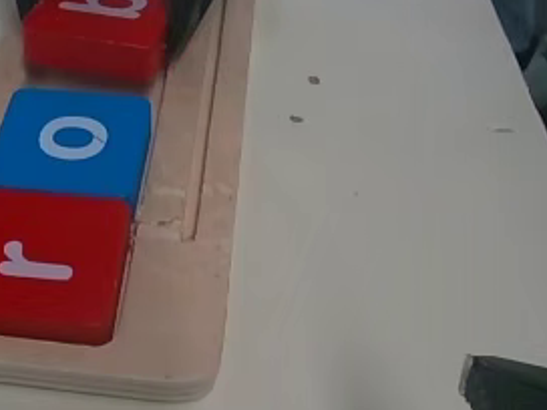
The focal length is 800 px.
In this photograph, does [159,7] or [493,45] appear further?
[493,45]

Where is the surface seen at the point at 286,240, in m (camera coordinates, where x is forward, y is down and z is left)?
(0.164, 0.007, -0.002)

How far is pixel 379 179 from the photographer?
18.1 cm

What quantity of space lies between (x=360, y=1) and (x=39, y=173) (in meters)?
0.11

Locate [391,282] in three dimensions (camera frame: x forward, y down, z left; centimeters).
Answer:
(16.0, 1.6, -2.3)

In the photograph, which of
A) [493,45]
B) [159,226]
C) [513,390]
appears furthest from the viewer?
[493,45]

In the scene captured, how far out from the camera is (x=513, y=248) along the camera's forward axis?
17.3 cm

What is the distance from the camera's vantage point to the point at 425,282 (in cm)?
16.2

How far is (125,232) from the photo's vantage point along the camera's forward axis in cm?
14.5

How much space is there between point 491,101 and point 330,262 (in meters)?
0.07

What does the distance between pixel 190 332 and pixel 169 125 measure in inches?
2.15

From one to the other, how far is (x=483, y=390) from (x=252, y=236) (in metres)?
0.07

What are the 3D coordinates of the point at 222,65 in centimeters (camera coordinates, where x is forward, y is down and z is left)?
(19.3, -3.3, 1.3)

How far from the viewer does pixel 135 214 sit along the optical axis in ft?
0.50

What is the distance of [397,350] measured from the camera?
148mm

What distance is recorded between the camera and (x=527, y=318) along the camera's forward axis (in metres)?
0.16

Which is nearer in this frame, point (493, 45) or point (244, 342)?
point (244, 342)

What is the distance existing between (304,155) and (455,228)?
3.6 centimetres

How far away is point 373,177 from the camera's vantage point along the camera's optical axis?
181 millimetres

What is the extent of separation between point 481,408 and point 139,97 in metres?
0.11

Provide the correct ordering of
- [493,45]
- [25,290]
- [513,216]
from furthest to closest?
[493,45], [513,216], [25,290]

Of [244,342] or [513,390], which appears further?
[244,342]

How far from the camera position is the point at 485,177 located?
0.19 meters
